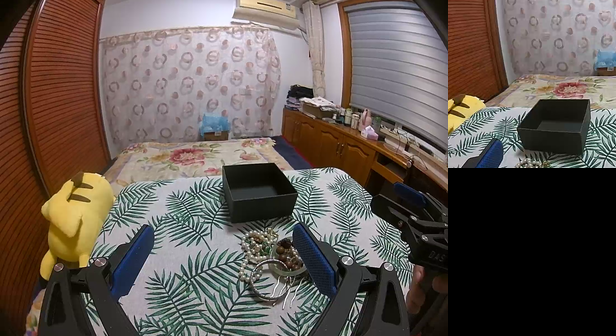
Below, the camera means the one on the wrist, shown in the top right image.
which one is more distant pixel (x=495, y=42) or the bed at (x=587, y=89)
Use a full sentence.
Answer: Between pixel (x=495, y=42) and the bed at (x=587, y=89), the one lying at greater depth is pixel (x=495, y=42).
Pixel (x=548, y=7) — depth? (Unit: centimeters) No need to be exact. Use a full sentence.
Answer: Along the camera's viewing axis, pixel (x=548, y=7) is 208cm out.
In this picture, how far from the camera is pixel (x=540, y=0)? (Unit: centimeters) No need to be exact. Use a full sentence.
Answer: From the lens, pixel (x=540, y=0) is about 208cm away.
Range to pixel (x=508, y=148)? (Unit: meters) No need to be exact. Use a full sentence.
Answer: Along the camera's viewing axis, pixel (x=508, y=148) is 0.35m out.
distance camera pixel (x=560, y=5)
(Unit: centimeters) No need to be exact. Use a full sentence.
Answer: Pixel (x=560, y=5) has a depth from the camera of 201cm.
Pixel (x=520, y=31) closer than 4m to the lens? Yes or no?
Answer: yes
